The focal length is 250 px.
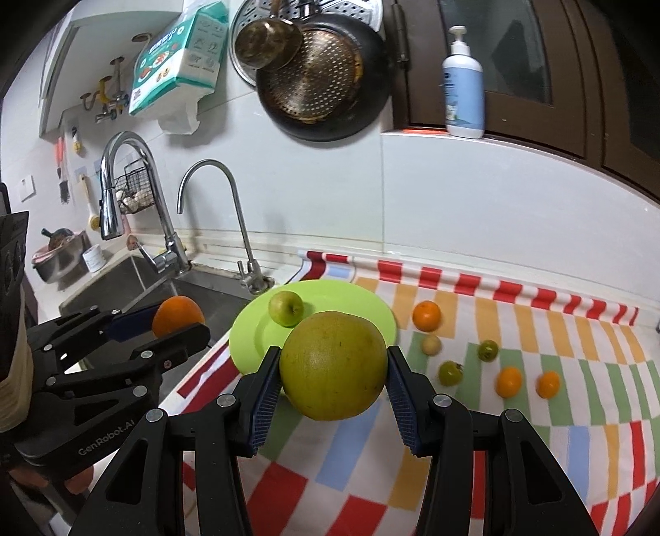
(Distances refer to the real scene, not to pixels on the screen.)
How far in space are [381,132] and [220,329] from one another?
402 millimetres

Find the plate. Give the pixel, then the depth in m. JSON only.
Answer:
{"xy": [247, 346], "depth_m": 0.307}

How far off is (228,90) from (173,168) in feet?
0.94

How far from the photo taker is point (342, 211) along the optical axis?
1.403 ft

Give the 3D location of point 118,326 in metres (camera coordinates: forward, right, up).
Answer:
(0.122, -0.144, -0.029)

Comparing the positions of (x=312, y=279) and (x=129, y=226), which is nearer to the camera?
(x=312, y=279)

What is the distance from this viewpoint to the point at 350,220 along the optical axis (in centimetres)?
43.1

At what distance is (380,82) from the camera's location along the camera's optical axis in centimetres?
26.1

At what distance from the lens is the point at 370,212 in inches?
16.04

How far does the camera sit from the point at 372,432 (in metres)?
0.22

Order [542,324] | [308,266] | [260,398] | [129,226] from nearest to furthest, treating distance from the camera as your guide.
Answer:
[260,398]
[542,324]
[308,266]
[129,226]

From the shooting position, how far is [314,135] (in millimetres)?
347

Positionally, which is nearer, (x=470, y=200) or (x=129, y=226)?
(x=470, y=200)

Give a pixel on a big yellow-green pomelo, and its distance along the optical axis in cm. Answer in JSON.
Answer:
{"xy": [333, 366], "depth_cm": 9.1}

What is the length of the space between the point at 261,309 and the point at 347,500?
283 mm

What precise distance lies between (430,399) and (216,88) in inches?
23.21

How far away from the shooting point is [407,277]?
1.377 feet

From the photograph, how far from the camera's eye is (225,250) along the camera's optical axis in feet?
1.91

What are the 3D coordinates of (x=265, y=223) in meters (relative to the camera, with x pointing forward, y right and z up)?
(0.509, -0.142, 0.126)
